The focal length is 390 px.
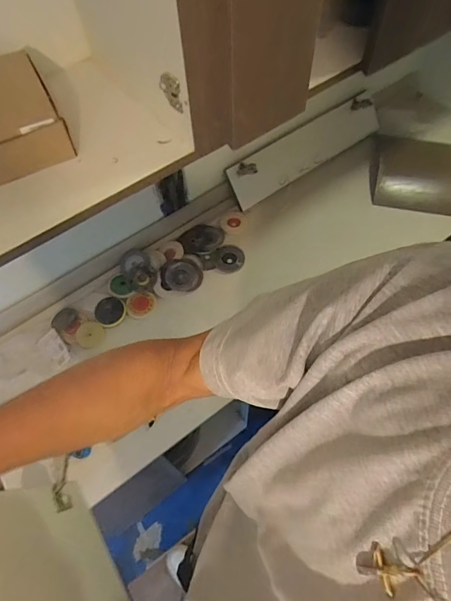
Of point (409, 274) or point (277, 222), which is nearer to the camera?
point (409, 274)

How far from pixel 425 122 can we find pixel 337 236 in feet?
2.672

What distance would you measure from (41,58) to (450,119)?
70.27 inches

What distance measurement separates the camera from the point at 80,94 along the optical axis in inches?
27.20

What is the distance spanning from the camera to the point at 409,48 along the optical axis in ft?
2.991

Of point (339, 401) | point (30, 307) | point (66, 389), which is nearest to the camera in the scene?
point (339, 401)

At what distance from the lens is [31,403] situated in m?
0.271

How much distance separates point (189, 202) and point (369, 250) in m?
0.703

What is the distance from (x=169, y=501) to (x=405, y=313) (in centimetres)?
172.0

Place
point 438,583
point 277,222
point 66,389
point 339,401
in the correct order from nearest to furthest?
point 438,583
point 339,401
point 66,389
point 277,222

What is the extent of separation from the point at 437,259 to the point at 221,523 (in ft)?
1.235

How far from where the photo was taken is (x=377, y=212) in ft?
4.894

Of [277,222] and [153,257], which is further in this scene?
[277,222]

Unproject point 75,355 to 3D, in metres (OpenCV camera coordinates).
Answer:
(-0.429, 0.158, 1.115)

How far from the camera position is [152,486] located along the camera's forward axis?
162.5 centimetres

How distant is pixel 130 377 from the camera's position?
1.091 feet

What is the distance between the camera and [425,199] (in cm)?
151.6

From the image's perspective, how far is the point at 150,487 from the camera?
1.623 m

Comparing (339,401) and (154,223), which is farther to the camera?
(154,223)

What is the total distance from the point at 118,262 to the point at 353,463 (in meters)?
1.158

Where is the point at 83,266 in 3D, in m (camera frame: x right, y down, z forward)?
(-0.456, -0.108, 1.254)

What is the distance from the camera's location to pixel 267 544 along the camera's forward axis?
32.4cm

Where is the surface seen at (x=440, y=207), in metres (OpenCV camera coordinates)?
(0.822, -0.358, 1.529)
